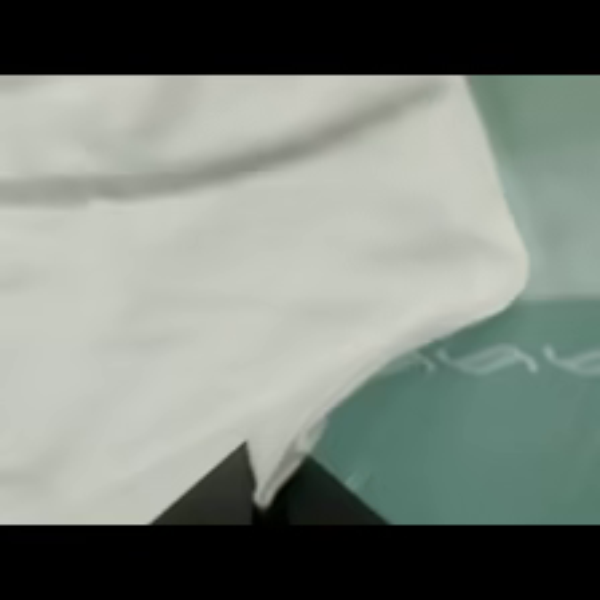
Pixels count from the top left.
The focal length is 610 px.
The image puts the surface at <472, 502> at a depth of 24.1 centimetres.
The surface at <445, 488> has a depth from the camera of 24.4 centimetres.
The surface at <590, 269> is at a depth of 18.9 centimetres.
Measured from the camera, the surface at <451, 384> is 22.5 centimetres away.
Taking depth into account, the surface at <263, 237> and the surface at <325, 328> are 4.1 centimetres apart.
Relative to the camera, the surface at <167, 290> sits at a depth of 24.7 centimetres.
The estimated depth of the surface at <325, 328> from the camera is 22.5 centimetres.
